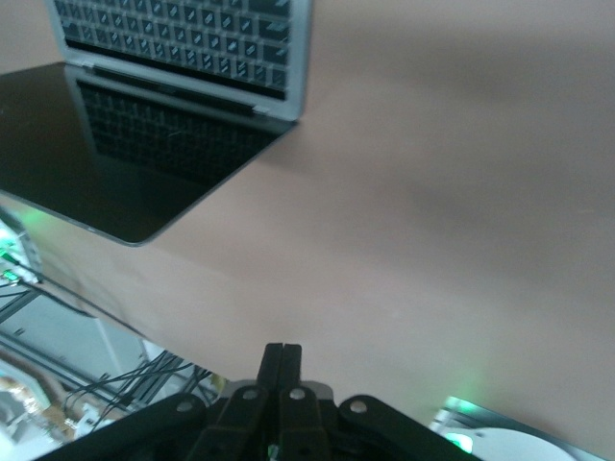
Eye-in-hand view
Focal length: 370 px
The camera depth at the spot at (543, 81) is 10.3 in.
The keyboard at (183, 43) sits 13.7 in from the camera.
In camera coordinates, the spot at (396, 372) has a depth of 20.4 in.
Measured from the camera, the closer of the spot at (228, 307) and the spot at (422, 23) is the spot at (422, 23).
The distance from the camera to the spot at (462, 186) is 13.0 in.
